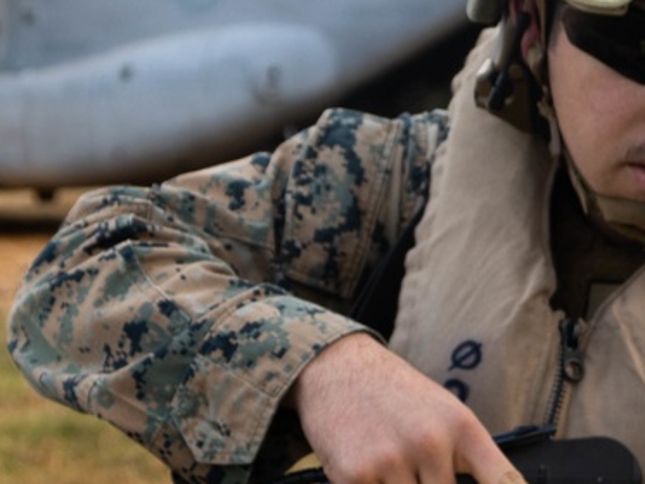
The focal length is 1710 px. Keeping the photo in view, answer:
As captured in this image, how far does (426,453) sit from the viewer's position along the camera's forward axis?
2.21m

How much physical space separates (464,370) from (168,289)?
47 cm

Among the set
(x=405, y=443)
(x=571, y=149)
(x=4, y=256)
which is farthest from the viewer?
(x=4, y=256)

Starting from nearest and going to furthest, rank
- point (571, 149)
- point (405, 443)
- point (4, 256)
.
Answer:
1. point (405, 443)
2. point (571, 149)
3. point (4, 256)

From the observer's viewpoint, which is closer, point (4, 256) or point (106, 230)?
point (106, 230)

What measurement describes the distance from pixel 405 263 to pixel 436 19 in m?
13.3

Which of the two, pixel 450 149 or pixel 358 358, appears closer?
pixel 358 358

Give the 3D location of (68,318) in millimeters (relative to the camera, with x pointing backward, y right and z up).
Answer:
(-2746, -395, -120)

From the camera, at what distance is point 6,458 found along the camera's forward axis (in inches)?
287

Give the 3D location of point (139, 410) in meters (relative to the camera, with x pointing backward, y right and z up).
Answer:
(-2.58, -0.27, -0.25)

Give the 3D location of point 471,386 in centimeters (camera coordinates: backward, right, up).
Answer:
(-256, 22, -22)

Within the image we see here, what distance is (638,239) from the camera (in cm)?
269

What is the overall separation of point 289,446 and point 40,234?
15.1m

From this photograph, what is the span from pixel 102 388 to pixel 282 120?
46.0 feet

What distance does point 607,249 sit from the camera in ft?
9.18

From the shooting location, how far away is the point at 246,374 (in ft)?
8.19

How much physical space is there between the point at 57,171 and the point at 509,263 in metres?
14.4

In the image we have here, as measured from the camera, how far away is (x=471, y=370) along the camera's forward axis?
2.56 meters

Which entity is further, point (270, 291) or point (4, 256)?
point (4, 256)

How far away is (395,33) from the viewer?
635 inches

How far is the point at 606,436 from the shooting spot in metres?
2.47

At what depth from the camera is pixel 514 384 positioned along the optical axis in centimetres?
254

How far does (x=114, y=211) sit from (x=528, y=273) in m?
0.70
